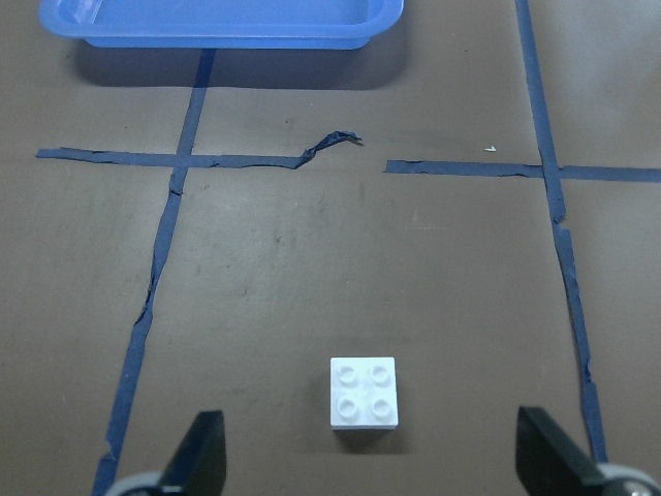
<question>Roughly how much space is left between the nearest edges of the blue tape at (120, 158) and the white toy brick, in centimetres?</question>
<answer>13.4</answer>
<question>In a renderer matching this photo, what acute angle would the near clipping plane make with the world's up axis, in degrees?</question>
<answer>64</answer>
